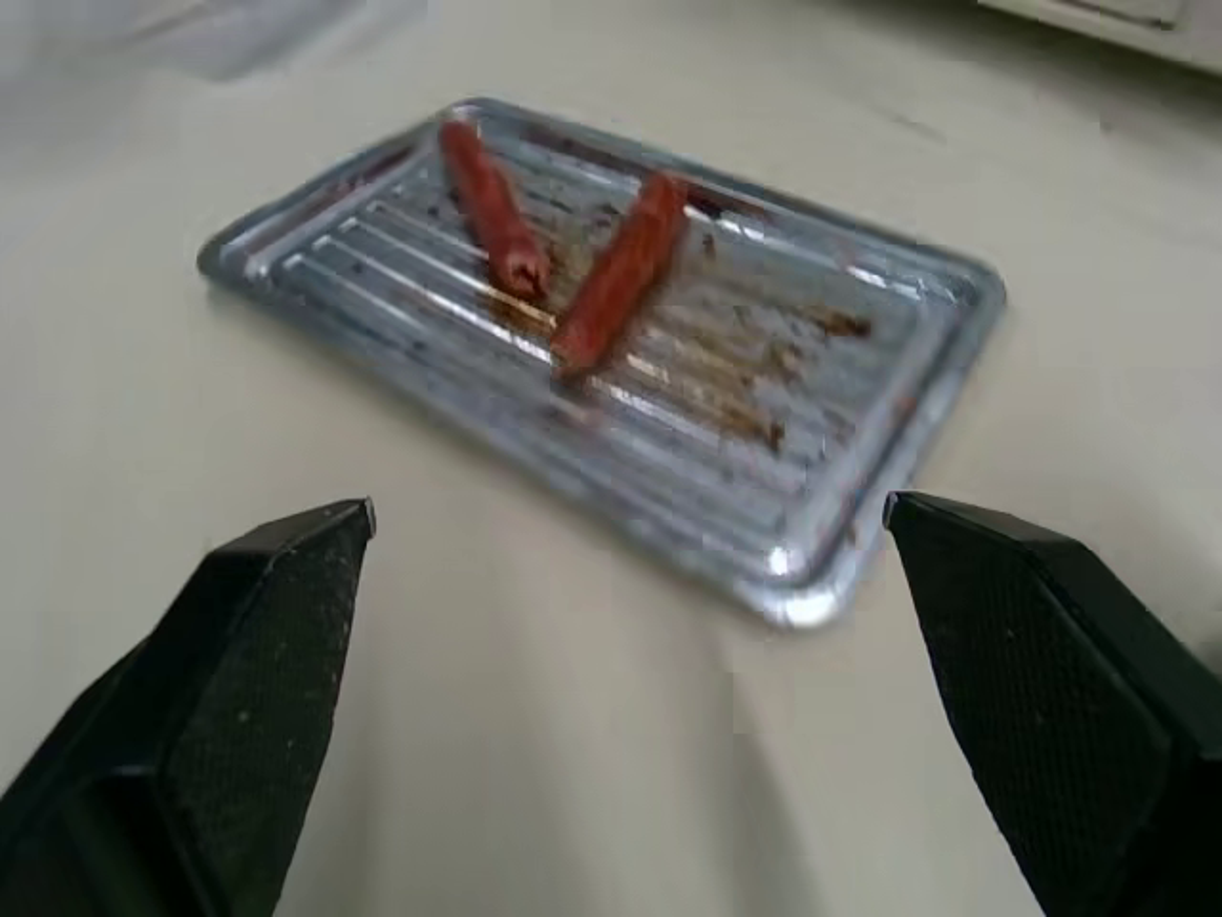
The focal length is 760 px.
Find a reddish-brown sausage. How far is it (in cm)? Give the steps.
Pixel: (638, 253)
Opposite edges: (597, 262), (644, 292)
Size in the image = √((644 − 597)² + (292 − 262)²) = 56 px
Actual size ≈ 1.7 cm
Depth = focal length × actual size ÷ size in the image = 760 × 1.7 ÷ 56 = 23.1 cm
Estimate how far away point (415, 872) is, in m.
0.139
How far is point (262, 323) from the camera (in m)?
0.244
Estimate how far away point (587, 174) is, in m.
0.284
